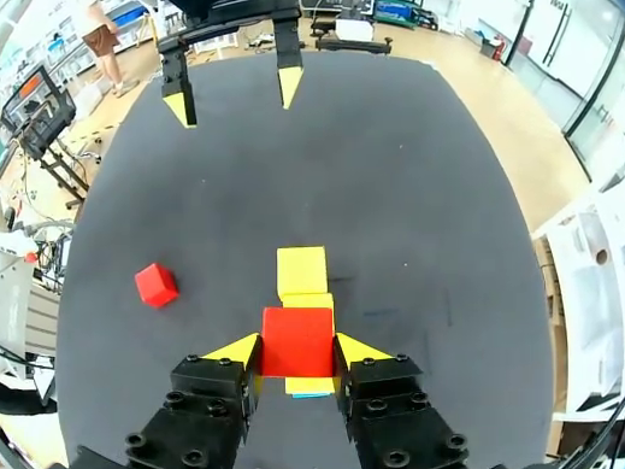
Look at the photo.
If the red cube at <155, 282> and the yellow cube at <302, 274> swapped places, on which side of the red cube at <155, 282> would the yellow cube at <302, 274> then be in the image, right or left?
left
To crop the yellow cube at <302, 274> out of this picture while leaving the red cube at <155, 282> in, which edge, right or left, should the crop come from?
right
